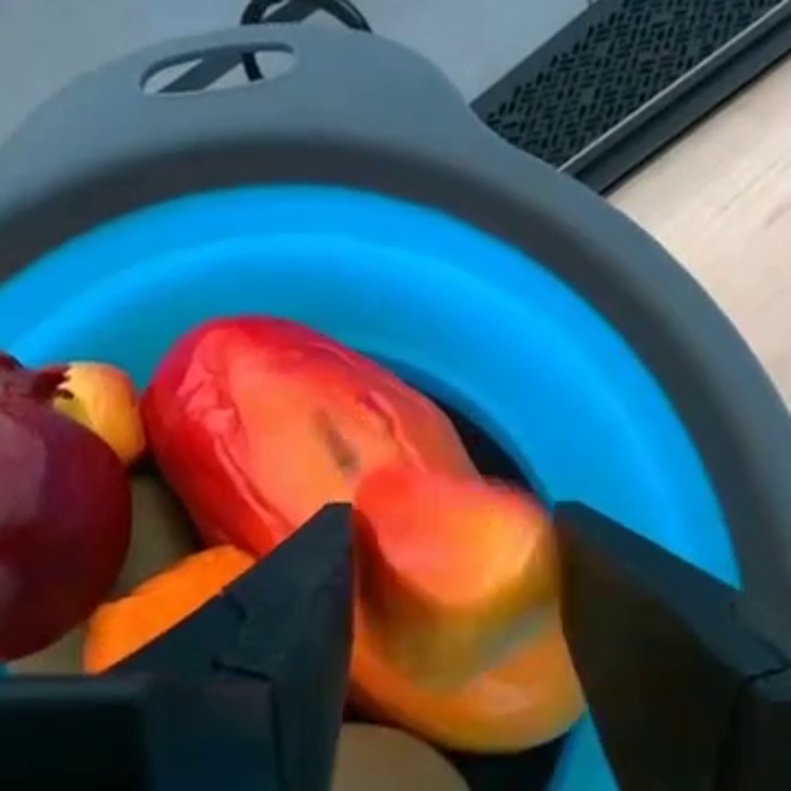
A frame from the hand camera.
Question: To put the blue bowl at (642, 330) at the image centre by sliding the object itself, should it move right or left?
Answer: left

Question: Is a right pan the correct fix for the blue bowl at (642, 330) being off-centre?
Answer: yes

